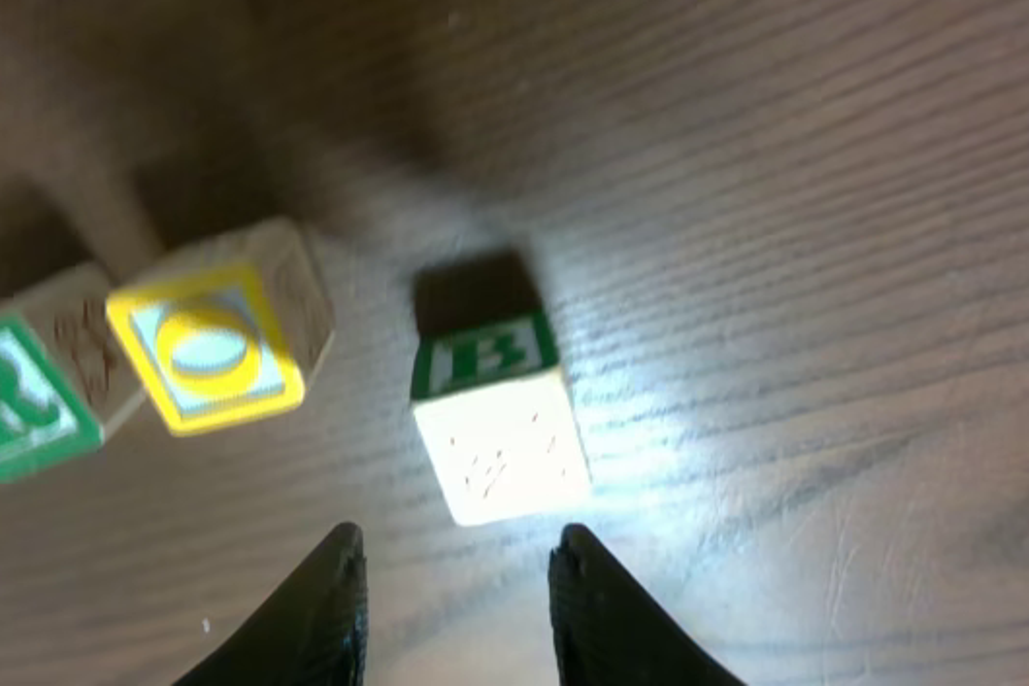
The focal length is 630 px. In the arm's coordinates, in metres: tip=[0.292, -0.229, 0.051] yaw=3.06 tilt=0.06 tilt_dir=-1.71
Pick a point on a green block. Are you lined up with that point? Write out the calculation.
Green block: pixel (490, 354)
Going straight down, the gripper lands at: (447, 446)
Error right in the image ≈ 0.009 m
Error up in the image ≈ 0.015 m
Image right, in the arm's axes = (cos(yaw), sin(yaw)) = (cos(3.06), sin(3.06)) = (-0.997, 0.082)
Image up, in the arm's axes = (-sin(yaw), cos(yaw)) = (-0.082, -0.997)
Move = error right · image right + error up · image up = 0.009 · (-0.997, 0.082) + 0.015 · (-0.082, -0.997) = (-0.010, -0.014) m
New position = tip + move = (0.292, -0.229) + (-0.010, -0.014) = (0.282, -0.243) m
Length of the move = √((-0.010)² + (-0.014)²) = 0.017 m
Lined up (within 0.02 m)? 0.017 < 0.02, so yes
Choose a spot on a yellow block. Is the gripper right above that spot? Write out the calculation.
Yellow block: pixel (197, 327)
Going straight down, the gripper lands at: (447, 446)
Error right in the image ≈ -0.045 m
Error up in the image ≈ 0.026 m
Image right, in the arm's axes = (cos(yaw), sin(yaw)) = (cos(3.06), sin(3.06)) = (-0.997, 0.082)
Image up, in the arm's axes = (-sin(yaw), cos(yaw)) = (-0.082, -0.997)
Move = error right · image right + error up · image up = -0.045 · (-0.997, 0.082) + 0.026 · (-0.082, -0.997) = (0.043, -0.030) m
New position = tip + move = (0.292, -0.229) + (0.043, -0.030) = (0.335, -0.259) m
Length of the move = √(0.043² + (-0.030)²) = 0.052 m
Lined up (within 0.02 m)? 0.052 ≥ 0.02, so no
